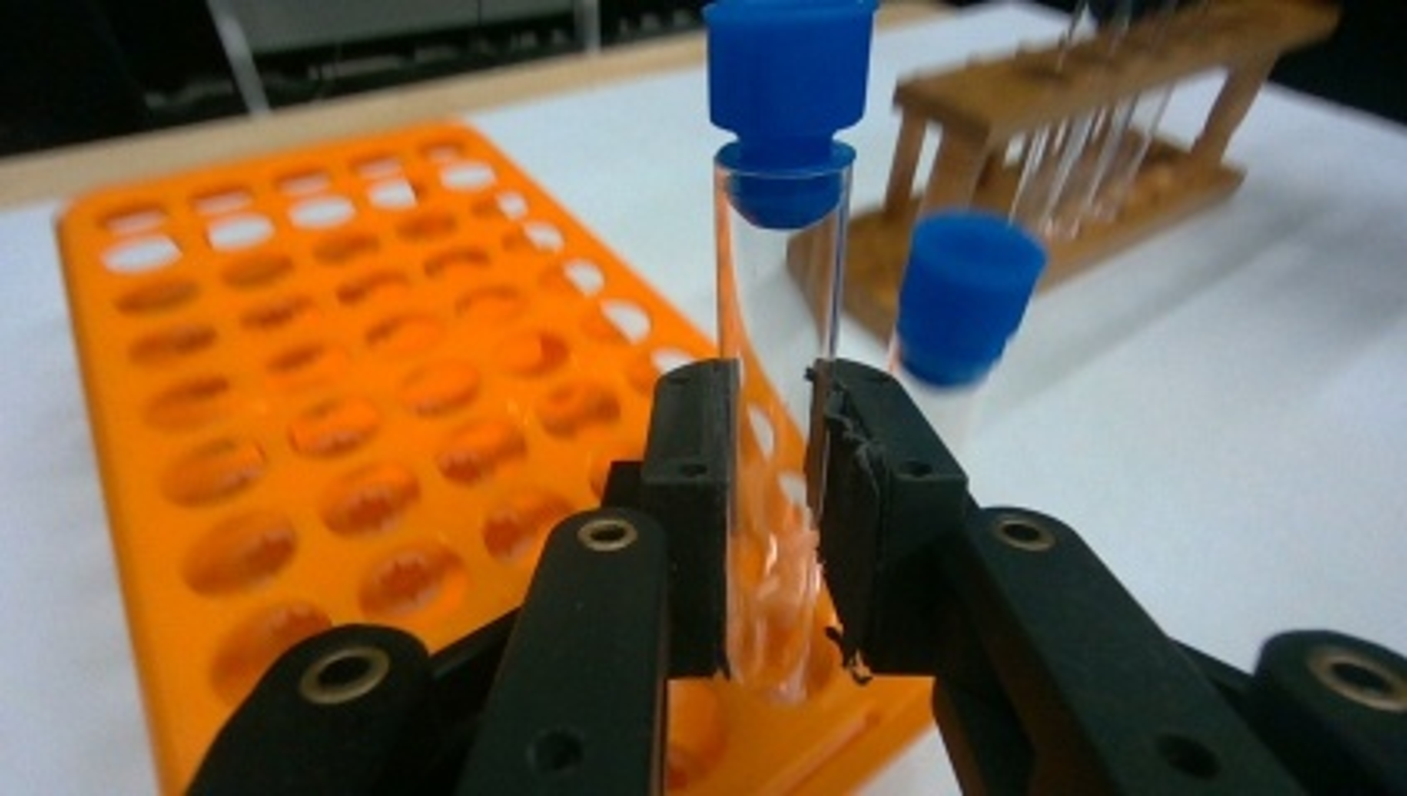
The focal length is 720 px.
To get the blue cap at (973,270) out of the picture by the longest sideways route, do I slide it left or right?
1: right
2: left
2
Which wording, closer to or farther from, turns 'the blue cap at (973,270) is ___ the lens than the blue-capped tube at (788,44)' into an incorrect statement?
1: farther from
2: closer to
2
